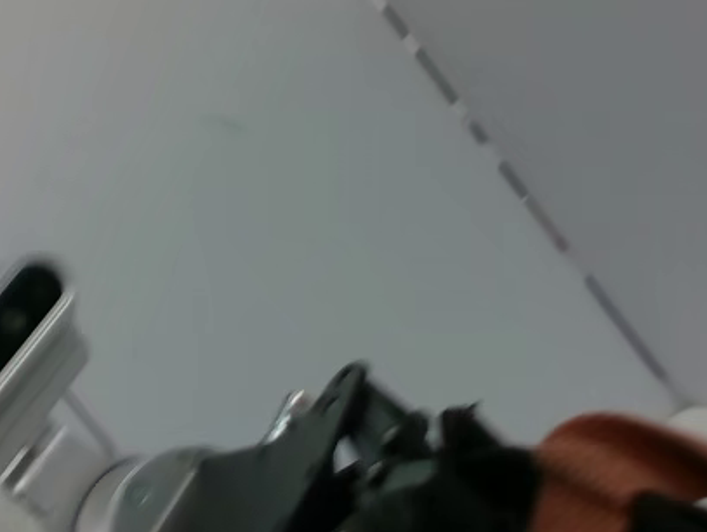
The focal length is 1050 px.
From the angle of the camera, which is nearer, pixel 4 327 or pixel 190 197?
pixel 4 327

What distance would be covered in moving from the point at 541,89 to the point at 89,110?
349mm

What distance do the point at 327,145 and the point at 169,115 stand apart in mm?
131

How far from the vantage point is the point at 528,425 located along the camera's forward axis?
0.89 metres

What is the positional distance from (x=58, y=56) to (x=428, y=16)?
0.964 ft

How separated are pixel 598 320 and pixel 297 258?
265 mm

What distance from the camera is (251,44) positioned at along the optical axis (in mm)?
867

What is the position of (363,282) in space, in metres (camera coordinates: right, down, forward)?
(0.009, 0.014, 0.870)

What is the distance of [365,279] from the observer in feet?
2.86

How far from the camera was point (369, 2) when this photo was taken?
89.1cm

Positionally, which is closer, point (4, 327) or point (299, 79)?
point (4, 327)

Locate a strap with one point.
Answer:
(617, 465)

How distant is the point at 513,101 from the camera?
0.82 meters

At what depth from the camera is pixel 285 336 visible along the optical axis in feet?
2.79

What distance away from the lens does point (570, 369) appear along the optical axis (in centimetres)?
90.0

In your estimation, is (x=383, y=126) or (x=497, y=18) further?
(x=383, y=126)

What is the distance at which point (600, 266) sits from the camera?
87.9 cm

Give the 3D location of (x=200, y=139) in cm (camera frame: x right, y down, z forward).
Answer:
(-12.3, -10.2, 85.0)
